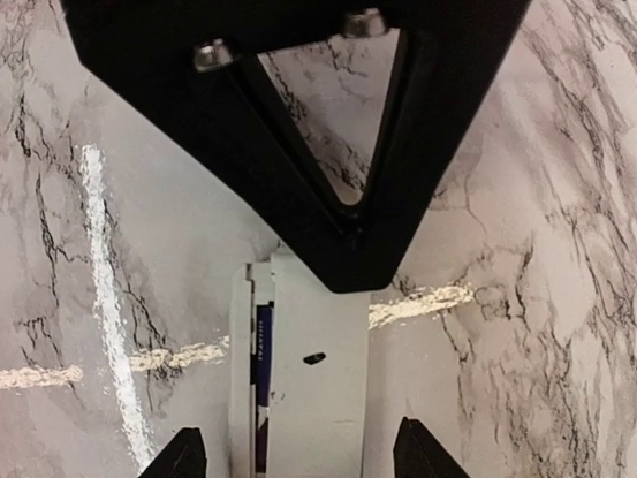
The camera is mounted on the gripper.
the spot at 52,219 depth from viewpoint = 11 cm
viewer distance to the spot at 86,286 = 11 cm
viewer distance to the spot at 411,248 = 13 cm
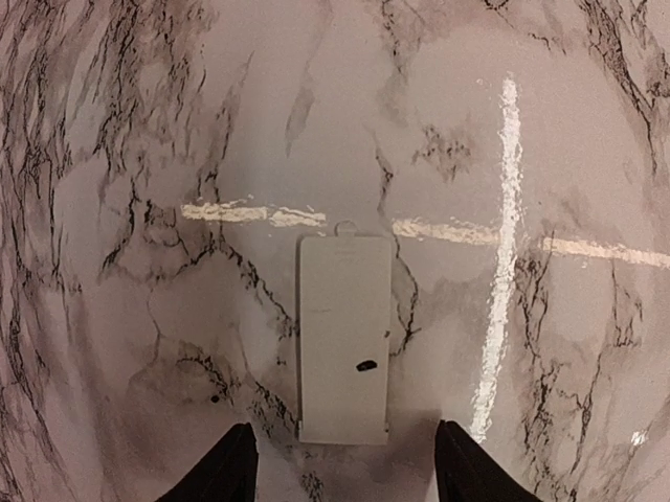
the spot at 252,407 depth from viewpoint = 10 cm
viewer distance to the spot at 128,29 = 9 cm
viewer distance to the spot at 406,255 = 9 cm
